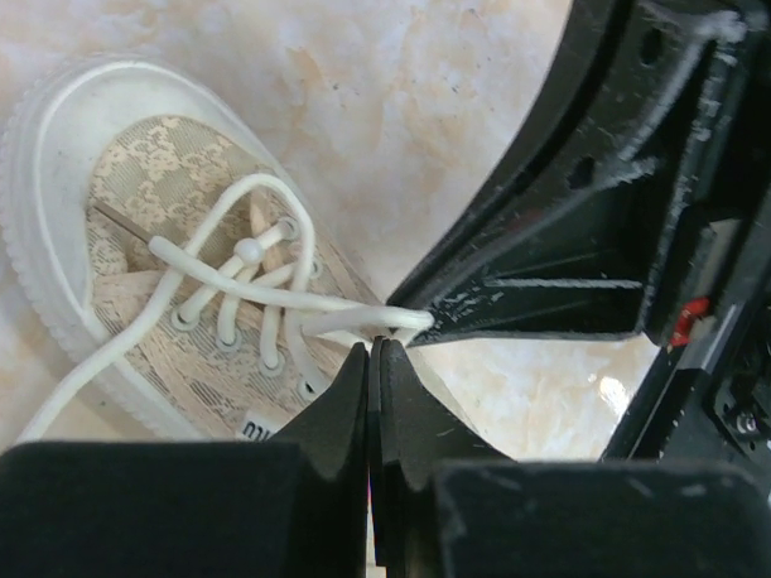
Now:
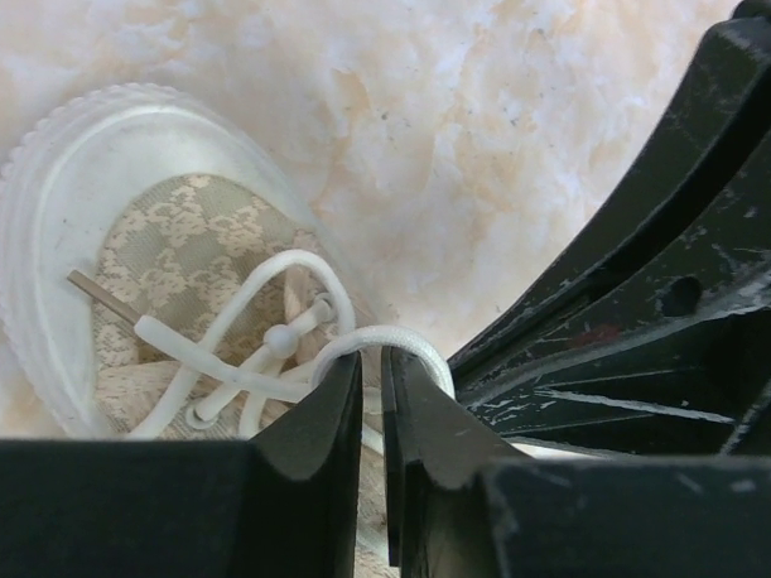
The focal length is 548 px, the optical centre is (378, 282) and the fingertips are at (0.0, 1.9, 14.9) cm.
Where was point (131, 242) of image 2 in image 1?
[116, 172]
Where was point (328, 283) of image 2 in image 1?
[291, 206]
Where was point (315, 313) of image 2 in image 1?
[279, 231]
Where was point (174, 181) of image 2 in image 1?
[149, 121]
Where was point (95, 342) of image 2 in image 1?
[90, 254]
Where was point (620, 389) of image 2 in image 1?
[552, 271]
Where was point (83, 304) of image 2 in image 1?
[80, 221]
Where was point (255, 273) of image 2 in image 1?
[224, 195]
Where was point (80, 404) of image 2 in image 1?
[80, 309]
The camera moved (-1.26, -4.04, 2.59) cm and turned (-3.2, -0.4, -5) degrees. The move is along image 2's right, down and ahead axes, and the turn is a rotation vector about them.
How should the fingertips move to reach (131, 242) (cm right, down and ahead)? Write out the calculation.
In image 1: (116, 172)
Lens distortion: small
With the camera's turn undone = (116, 172) rotated by (3.2, 0.4, 5) degrees = (129, 118)
Parallax in y = 118 - 242 = -124 px
Pixels from centre = 118 - 282 = -164 px
Depth = (focal length * move down - pixels from centre * move ahead) / parallax = (548 * (-4.04) - (-164) * 2.59) / (-124) = (-2213.92 - (-424.76)) / (-124) = -1789.16 / (-124) = 14.4 cm
Right of the camera = (x - centre x) * depth / focal length = (131 - 378) * 14.4 / 548 = -6.5 cm
Down from the camera = (y - centre y) * depth / focal length = (242 - 282) * 14.4 / 548 = -1.1 cm
Offset = (right, down, depth) - fingertips = (-6.5, -1.1, 14.4) - (0.0, 1.9, 14.9) = (-6.5, -3.0, -0.5) cm
Between the fingers? no
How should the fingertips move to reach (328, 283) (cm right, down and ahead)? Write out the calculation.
In image 1: (291, 206)
Lens distortion: small
With the camera's turn undone = (291, 206) rotated by (3.2, 0.4, 5) degrees = (302, 167)
Parallax in y = 167 - 283 = -116 px
Pixels from centre = 167 - 282 = -115 px
Depth = (focal length * move down - pixels from centre * move ahead) / parallax = (548 * (-4.04) - (-115) * 2.59) / (-116) = (-2213.92 - (-297.85)) / (-116) = -1916.07 / (-116) = 16.5 cm
Right of the camera = (x - centre x) * depth / focal length = (328 - 378) * 16.5 / 548 = -1.5 cm
Down from the camera = (y - centre y) * depth / focal length = (283 - 282) * 16.5 / 548 = 0.0 cm
Offset = (right, down, depth) - fingertips = (-1.5, 0.0, 16.5) - (0.0, 1.9, 14.9) = (-1.5, -1.9, 1.6) cm
Between the fingers? no
